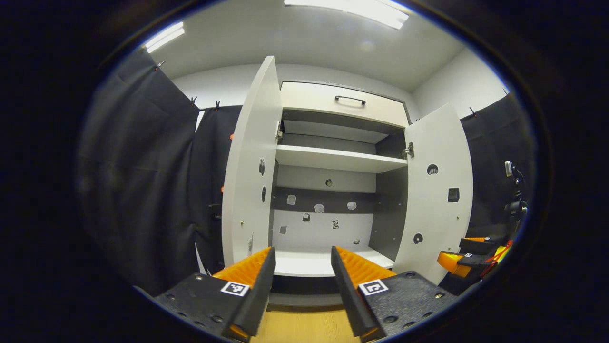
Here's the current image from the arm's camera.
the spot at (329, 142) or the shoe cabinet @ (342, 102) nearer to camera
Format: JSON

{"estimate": "shoe cabinet @ (342, 102)"}

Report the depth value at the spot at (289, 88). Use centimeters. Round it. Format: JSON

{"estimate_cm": 49}

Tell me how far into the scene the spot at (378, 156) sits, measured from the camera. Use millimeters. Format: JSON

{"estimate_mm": 461}

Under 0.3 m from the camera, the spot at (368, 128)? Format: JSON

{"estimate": false}

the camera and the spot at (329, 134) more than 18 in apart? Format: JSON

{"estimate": true}

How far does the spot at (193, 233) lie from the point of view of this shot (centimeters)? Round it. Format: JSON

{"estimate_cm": 78}

